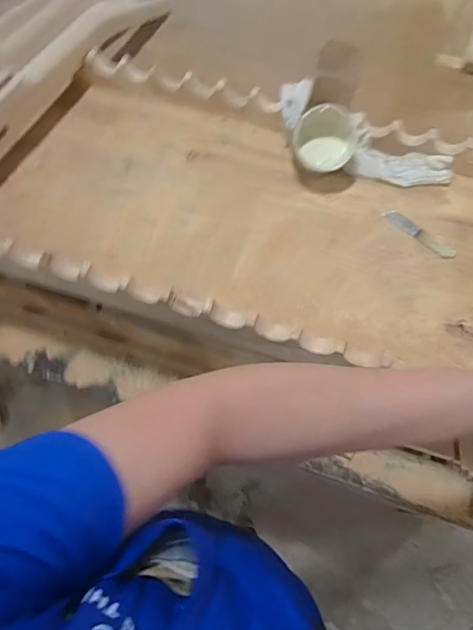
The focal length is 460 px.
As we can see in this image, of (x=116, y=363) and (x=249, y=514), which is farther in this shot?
(x=249, y=514)

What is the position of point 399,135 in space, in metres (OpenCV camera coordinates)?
(0.220, -0.243, 0.615)

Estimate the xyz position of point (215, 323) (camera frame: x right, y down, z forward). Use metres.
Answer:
(-0.023, 0.009, 0.511)

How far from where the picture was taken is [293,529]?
1262 millimetres

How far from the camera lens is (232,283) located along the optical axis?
56.9 centimetres

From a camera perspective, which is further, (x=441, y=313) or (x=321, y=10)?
(x=321, y=10)

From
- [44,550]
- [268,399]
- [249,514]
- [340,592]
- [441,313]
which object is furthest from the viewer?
[249,514]

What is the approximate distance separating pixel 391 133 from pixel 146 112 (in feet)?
1.148

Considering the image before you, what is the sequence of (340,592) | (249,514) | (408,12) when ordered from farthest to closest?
(249,514) > (340,592) > (408,12)

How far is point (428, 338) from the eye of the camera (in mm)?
533

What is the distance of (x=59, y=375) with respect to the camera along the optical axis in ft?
2.363

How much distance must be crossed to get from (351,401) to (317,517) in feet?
3.417

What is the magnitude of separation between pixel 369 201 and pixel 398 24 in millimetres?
450

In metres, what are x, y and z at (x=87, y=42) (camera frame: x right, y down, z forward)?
(-0.215, -0.394, 0.657)

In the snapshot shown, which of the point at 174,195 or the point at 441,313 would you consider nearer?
the point at 441,313

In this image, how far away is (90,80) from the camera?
2.241 feet

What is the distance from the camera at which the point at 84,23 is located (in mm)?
641

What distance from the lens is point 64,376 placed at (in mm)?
705

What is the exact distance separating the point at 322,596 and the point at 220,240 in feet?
3.418

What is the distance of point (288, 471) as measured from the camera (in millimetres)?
1305

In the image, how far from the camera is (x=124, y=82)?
677 millimetres

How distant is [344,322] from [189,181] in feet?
0.952

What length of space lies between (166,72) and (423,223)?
425 mm
